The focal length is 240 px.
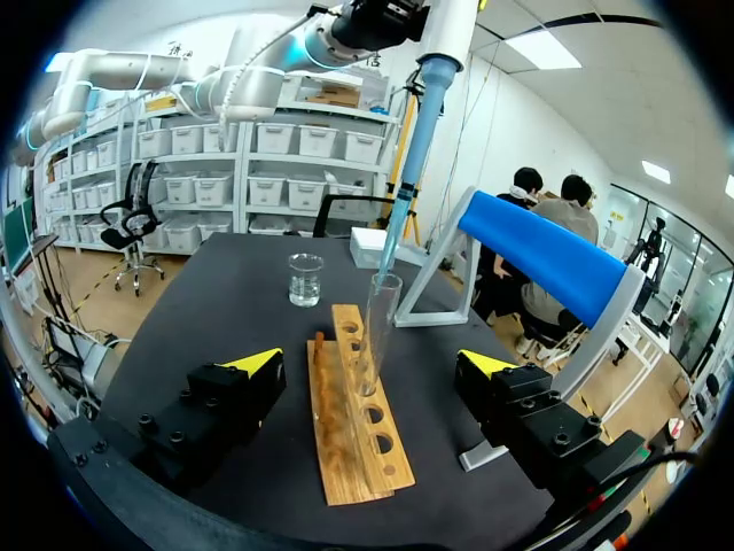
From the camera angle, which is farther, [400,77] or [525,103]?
[525,103]

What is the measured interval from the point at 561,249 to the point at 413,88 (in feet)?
5.708

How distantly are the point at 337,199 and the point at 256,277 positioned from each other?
0.651m

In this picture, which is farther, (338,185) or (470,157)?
(470,157)

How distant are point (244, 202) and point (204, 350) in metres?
1.716

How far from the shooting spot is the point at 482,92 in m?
2.048

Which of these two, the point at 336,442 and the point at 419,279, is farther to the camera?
the point at 419,279

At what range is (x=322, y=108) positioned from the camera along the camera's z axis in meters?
1.459

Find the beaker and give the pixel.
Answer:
[305,279]

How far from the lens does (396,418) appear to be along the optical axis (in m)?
0.266

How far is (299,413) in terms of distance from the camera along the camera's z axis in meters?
0.249

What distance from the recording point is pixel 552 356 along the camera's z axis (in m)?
1.395

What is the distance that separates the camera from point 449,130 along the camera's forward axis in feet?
7.283

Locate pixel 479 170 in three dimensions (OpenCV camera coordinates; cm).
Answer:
(128.2, -116.6, 251.3)

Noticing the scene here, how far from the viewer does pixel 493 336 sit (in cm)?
45.2

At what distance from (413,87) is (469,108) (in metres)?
1.210

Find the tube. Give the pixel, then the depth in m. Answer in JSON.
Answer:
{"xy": [379, 321], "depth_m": 0.167}

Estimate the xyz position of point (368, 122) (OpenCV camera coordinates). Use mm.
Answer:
(-32, -1377, 1990)

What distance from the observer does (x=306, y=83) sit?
157.3 cm
